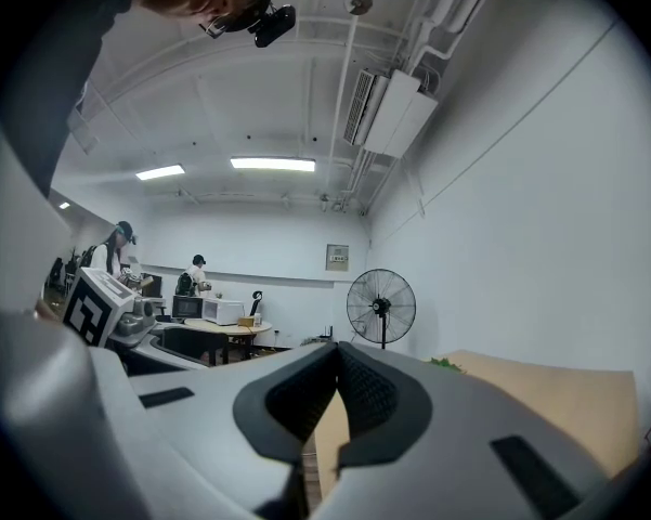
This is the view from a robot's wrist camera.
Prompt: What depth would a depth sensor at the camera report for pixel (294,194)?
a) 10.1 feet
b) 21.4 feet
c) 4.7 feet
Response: a)

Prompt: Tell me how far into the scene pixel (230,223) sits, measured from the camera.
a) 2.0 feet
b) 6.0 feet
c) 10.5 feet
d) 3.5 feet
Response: c)

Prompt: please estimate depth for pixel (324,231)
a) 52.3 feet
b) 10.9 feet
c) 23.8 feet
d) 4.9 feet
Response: b)

